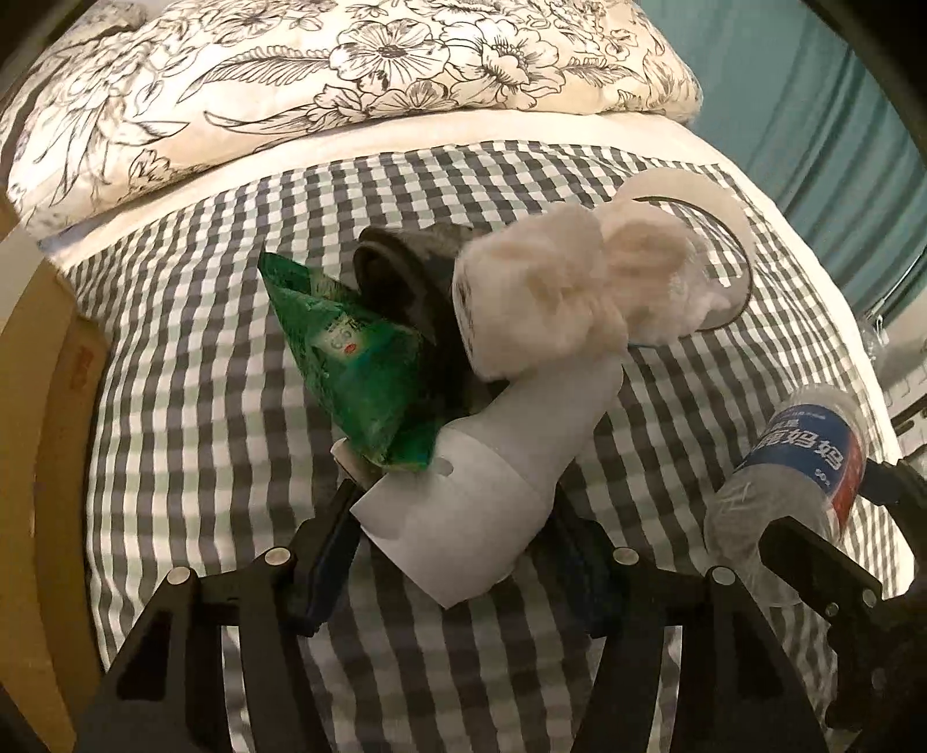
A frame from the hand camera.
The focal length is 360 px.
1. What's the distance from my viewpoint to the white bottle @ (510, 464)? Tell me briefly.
The white bottle @ (510, 464) has a depth from the camera of 8.7 centimeters.
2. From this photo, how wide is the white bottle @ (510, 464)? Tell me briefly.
The real width of the white bottle @ (510, 464) is roughly 3.4 centimeters.
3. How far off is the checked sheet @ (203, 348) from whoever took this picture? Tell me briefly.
The estimated depth of the checked sheet @ (203, 348) from the camera is 14.4 centimeters.
